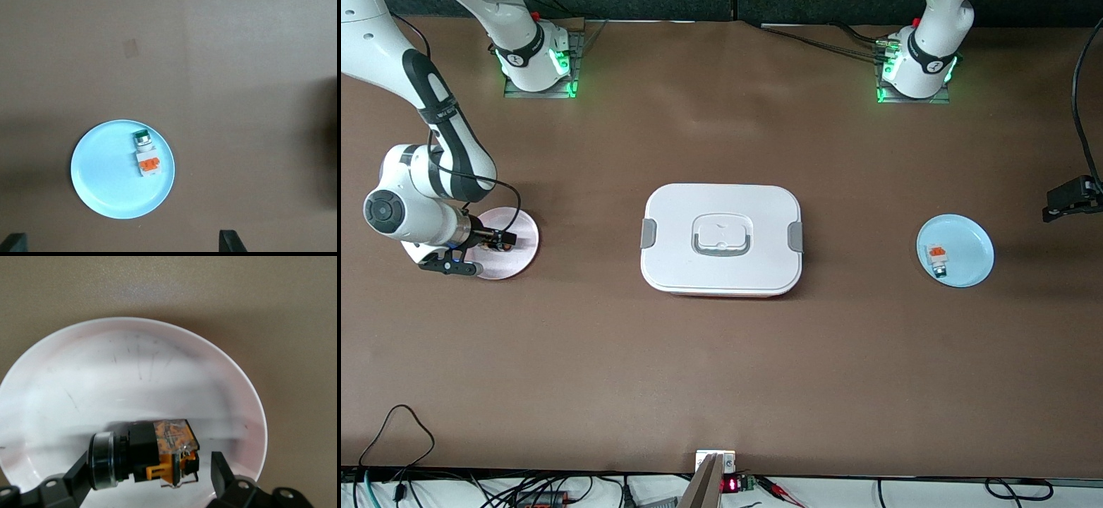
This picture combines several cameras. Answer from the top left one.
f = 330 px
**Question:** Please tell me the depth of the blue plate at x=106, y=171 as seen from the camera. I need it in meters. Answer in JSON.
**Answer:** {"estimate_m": 0.583}

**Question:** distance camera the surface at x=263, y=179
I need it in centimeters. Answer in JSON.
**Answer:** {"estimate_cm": 62.0}

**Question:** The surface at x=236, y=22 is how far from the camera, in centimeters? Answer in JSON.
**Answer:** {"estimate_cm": 56.0}

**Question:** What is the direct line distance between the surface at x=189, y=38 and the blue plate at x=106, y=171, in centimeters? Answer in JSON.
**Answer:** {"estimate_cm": 27.8}

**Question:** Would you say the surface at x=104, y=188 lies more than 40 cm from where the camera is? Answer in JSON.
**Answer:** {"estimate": true}

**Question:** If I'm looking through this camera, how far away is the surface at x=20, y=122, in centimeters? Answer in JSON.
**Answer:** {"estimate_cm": 55.6}

